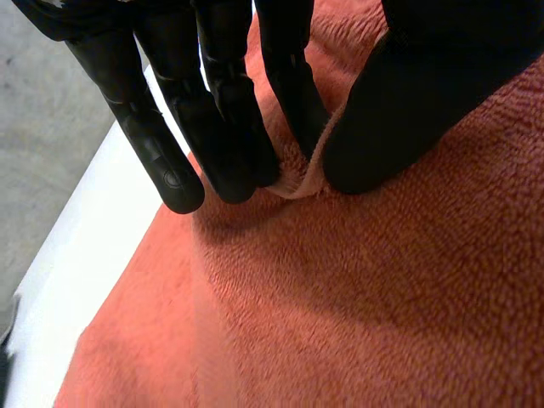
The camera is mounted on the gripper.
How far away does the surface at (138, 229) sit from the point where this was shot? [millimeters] 258 mm
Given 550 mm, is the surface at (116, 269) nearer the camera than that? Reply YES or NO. YES
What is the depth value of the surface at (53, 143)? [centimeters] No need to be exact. 54 cm
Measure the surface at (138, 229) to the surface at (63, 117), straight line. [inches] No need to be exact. 17 in
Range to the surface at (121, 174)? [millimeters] 372 mm
